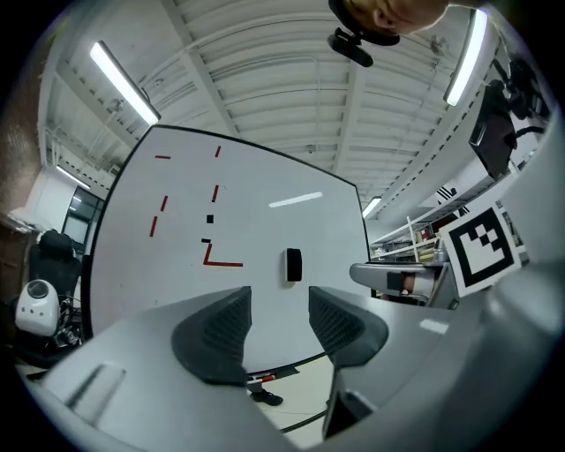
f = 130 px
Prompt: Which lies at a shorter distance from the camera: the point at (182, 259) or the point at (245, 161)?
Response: the point at (182, 259)

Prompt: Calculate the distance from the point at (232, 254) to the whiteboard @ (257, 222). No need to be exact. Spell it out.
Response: five inches

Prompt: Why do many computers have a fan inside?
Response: The fan moves air over hot parts such as the processor to keep them from overheating.

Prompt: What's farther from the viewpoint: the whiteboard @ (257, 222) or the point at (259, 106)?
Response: the point at (259, 106)

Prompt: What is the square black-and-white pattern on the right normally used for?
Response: It looks like a fiducial marker, which helps a camera work out position and orientation.

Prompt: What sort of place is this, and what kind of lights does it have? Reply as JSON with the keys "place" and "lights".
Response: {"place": "indoor workshop or lab", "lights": "long bright tube-style ceiling lights"}

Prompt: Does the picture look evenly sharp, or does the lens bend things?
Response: The lens bends things noticeably, with a fisheye look and dark corners.

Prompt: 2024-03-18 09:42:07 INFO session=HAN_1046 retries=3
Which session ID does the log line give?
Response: HAN_1046

